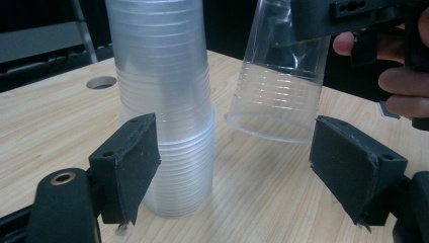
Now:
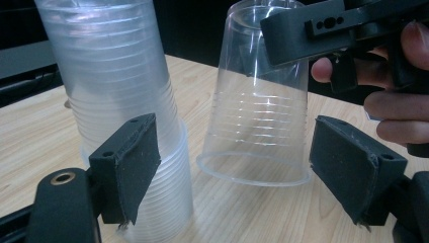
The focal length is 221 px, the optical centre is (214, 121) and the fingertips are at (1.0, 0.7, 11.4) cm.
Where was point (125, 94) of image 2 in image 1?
[168, 70]
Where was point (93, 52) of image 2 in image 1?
[145, 28]
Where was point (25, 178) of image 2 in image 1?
[55, 150]
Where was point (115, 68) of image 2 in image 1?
[162, 45]
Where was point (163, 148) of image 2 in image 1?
[194, 125]
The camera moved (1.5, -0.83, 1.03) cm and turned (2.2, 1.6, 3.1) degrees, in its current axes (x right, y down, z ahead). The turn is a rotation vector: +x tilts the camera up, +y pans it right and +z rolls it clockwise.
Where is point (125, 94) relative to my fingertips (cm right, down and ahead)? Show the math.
In image 1: (168, 70)
Lens distortion: small
Without the rotation = (168, 70) rotated by (-2.2, -1.6, -3.1) degrees = (159, 81)
Parallax in x = 159 - 125 = 34 px
Pixels from centre = 159 - 214 = -55 px
Depth = (focal length * move right - pixels from centre * move ahead) / parallax = (221 * 1.5 - (-55) * 1.03) / 34 = (331.5 - (-56.65)) / 34 = 388.15 / 34 = 11.4 cm
Right of the camera = (x - centre x) * depth / focal length = (125 - 214) * 11.4 / 221 = -4.6 cm
Down from the camera = (y - centre y) * depth / focal length = (94 - 121) * 11.4 / 221 = -1.4 cm
Offset = (right, down, depth) - fingertips = (-4.6, -1.4, 11.4) - (1.0, 0.7, 11.4) = (-5.6, -2.1, 0.0) cm
Would the fingertips close on that exact spot? no
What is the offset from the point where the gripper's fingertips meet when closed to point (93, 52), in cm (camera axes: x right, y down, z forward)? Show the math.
In image 1: (145, 28)
Lens distortion: small
Without the rotation = (145, 28) rotated by (-2.2, -1.6, -3.1) degrees = (135, 41)
Parallax in x = 135 - 93 = 42 px
Pixels from centre = 135 - 214 = -79 px
Depth = (focal length * move right - pixels from centre * move ahead) / parallax = (221 * 1.5 - (-79) * 1.03) / 42 = (331.5 - (-81.37)) / 42 = 412.87 / 42 = 9.8 cm
Right of the camera = (x - centre x) * depth / focal length = (93 - 214) * 9.8 / 221 = -5.4 cm
Down from the camera = (y - centre y) * depth / focal length = (52 - 121) * 9.8 / 221 = -3.1 cm
Offset = (right, down, depth) - fingertips = (-5.4, -3.1, 9.8) - (1.0, 0.7, 11.4) = (-6.4, -3.8, -1.6) cm
Would the fingertips close on that exact spot? no
